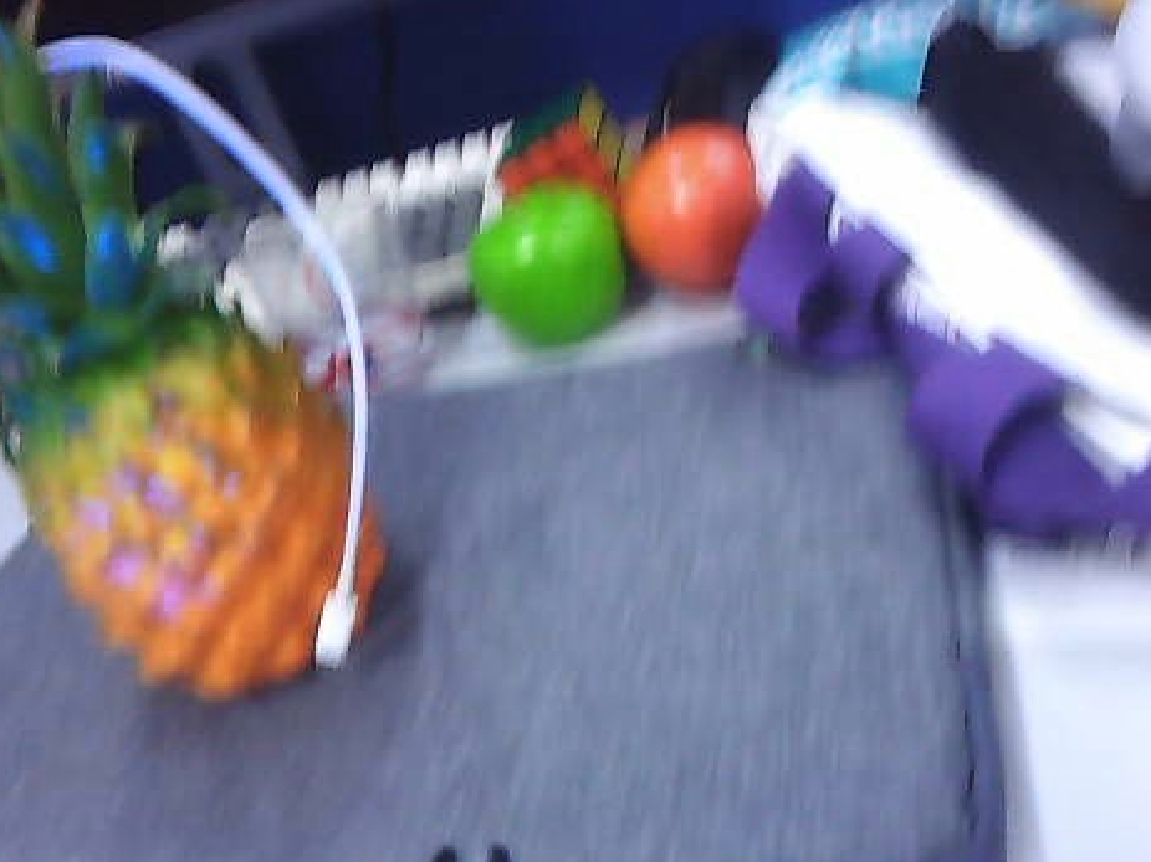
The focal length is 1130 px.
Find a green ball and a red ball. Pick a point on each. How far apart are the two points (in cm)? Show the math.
Green ball: at (550, 259), depth: about 54.6 cm
Red ball: at (692, 207), depth: about 53.8 cm
Offset across the image: about 7.2 cm
Depth offset = 54.6 - 53.8 = 0.8 cm
Distance = sqrt(offset across the image^2 + depth offset^2) = sqrt(7.2^2 + 0.8^2) = 7.2 cm
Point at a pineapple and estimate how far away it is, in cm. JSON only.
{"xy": [192, 483], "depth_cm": 34.3}
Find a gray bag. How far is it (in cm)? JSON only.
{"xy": [662, 632], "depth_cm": 34.0}
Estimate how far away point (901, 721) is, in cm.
28.1
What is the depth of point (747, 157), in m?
0.547
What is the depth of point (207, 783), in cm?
34.8
